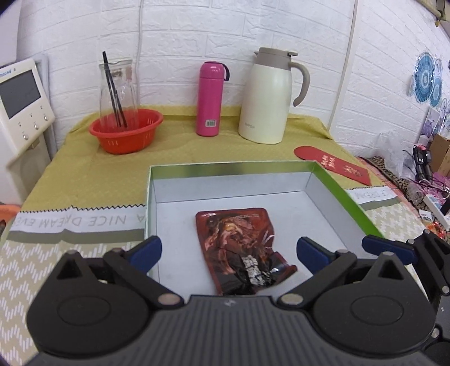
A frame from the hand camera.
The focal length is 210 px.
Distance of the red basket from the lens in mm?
376 millimeters
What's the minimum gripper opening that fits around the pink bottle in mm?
63 millimeters
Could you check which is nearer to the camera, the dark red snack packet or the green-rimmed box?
The dark red snack packet
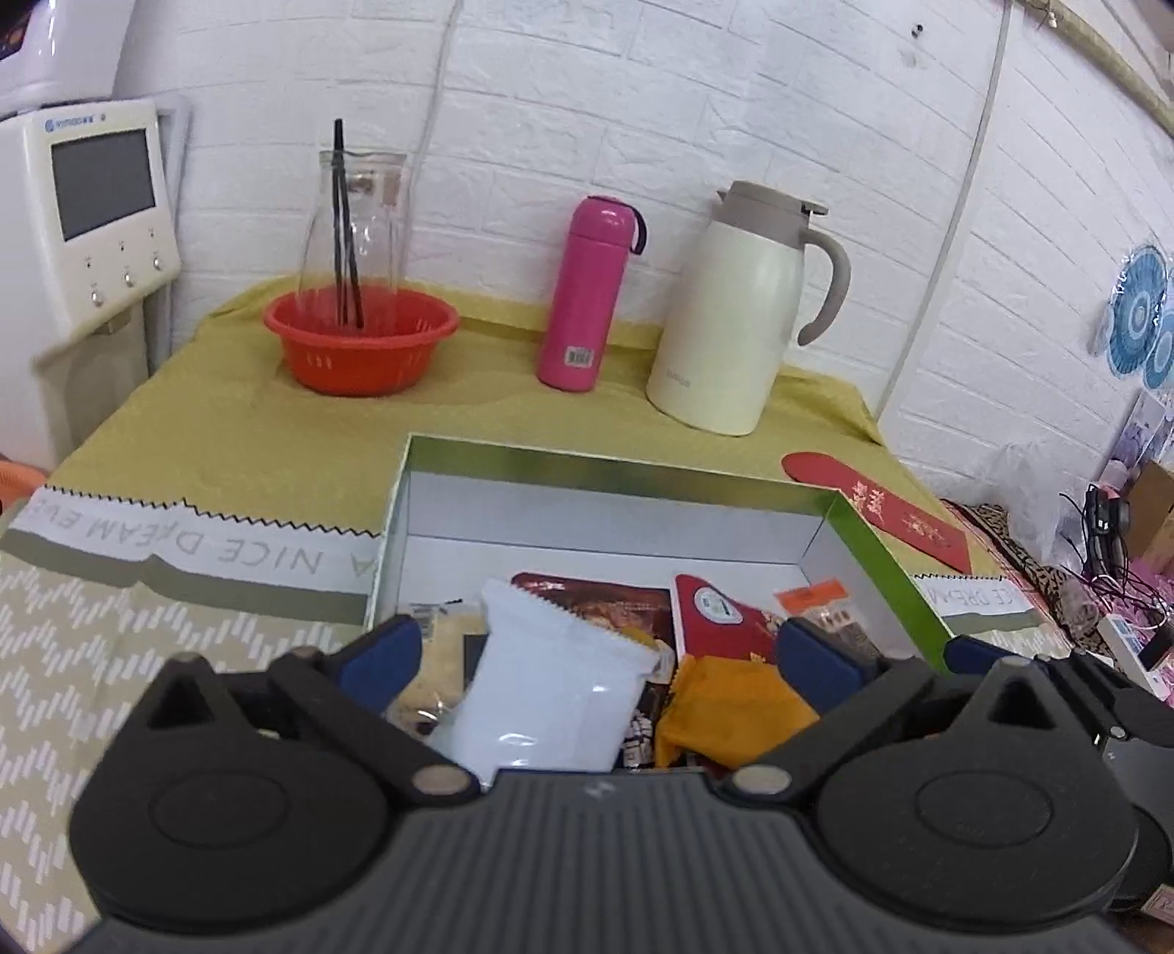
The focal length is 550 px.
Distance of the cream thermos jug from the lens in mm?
502 millimeters
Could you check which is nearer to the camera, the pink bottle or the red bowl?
The red bowl
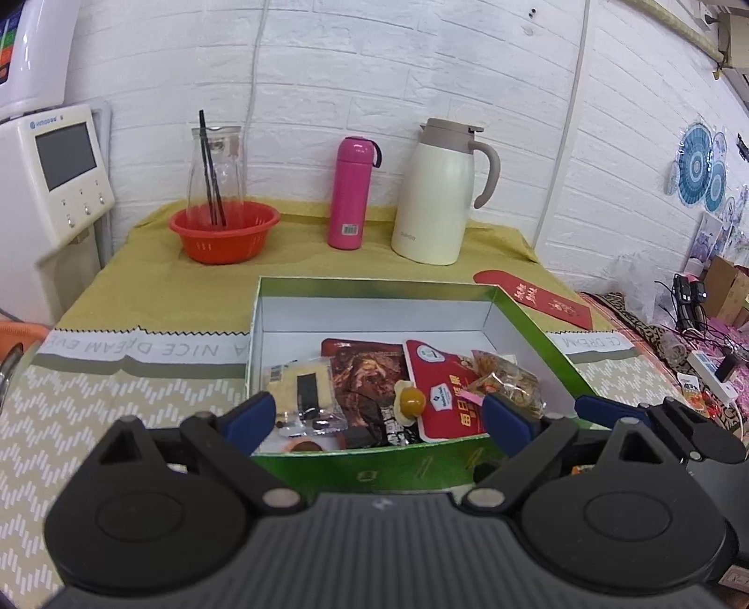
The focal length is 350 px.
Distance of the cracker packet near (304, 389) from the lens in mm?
277 millimeters
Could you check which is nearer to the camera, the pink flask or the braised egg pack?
The braised egg pack
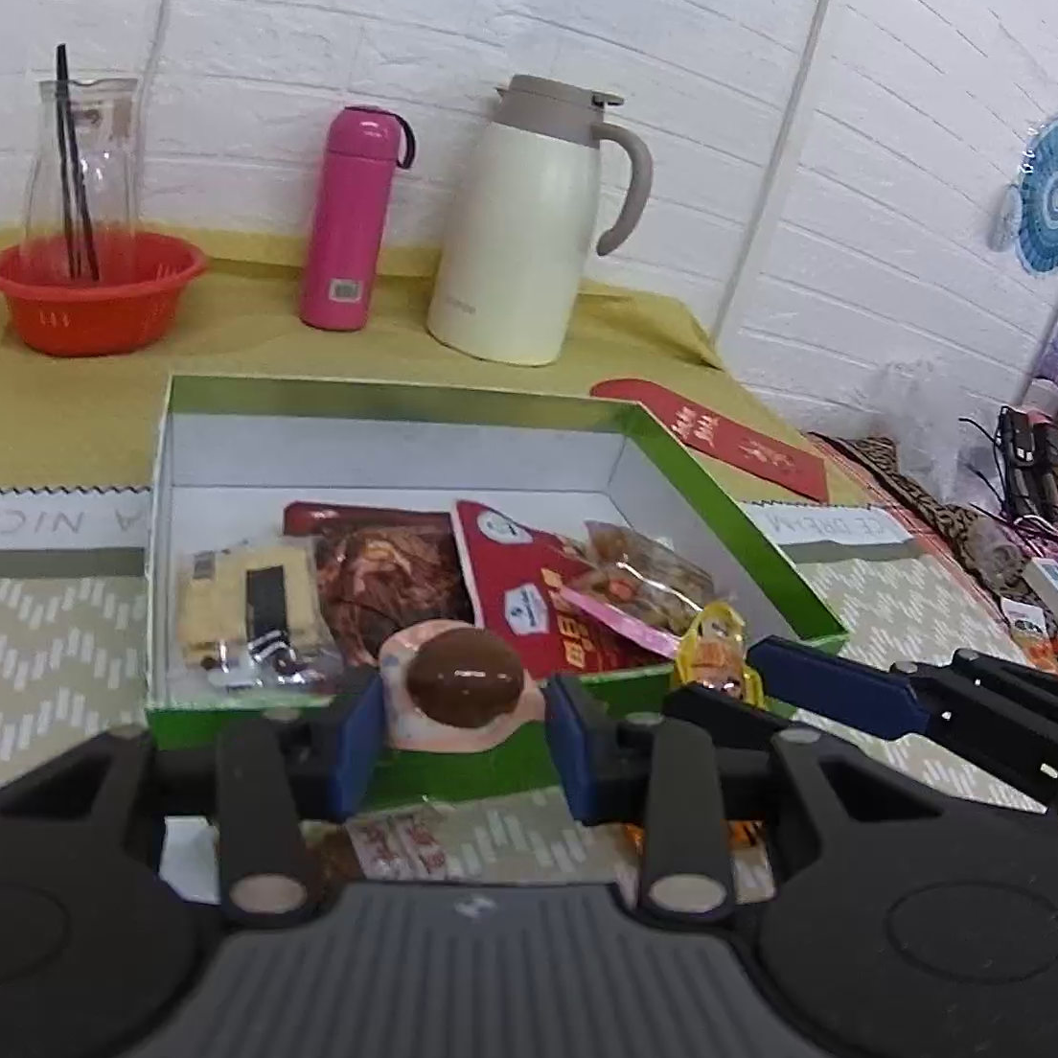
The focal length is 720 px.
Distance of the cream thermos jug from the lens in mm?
572 millimeters
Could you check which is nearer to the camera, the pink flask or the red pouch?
The red pouch
